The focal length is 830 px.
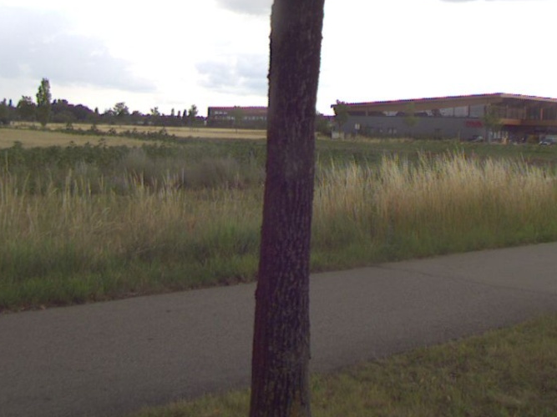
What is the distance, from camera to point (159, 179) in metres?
22.7

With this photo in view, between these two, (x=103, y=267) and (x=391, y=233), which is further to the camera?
(x=391, y=233)

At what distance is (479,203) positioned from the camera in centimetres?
1307

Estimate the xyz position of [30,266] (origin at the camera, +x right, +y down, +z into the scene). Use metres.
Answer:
(-2.35, 0.54, 7.72)

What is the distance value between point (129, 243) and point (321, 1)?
6007 millimetres

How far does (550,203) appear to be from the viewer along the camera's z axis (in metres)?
14.9

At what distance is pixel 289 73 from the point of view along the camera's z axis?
3.34 m

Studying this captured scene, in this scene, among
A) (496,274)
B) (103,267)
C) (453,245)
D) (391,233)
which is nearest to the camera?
(103,267)

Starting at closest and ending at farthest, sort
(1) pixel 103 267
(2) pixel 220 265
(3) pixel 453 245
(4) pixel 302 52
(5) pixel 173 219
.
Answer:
(4) pixel 302 52
(1) pixel 103 267
(2) pixel 220 265
(3) pixel 453 245
(5) pixel 173 219

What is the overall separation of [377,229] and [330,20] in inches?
317

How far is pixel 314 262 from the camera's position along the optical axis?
9.53m

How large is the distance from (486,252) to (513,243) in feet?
4.20

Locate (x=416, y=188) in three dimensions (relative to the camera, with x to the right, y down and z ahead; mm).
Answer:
(1913, -280, 11965)

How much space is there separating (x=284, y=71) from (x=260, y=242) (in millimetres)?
6361

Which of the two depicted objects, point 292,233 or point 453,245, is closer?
point 292,233

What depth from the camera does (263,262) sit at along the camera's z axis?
9.20 metres

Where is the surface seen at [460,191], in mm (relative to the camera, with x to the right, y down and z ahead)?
(2651, -258, 12600)

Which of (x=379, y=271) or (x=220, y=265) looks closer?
(x=220, y=265)

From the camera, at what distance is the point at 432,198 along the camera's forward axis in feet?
42.5

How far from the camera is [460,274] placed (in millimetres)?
9295

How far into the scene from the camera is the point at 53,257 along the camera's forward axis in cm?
798

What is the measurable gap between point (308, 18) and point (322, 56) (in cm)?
16

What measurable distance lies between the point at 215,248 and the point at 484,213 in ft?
17.9
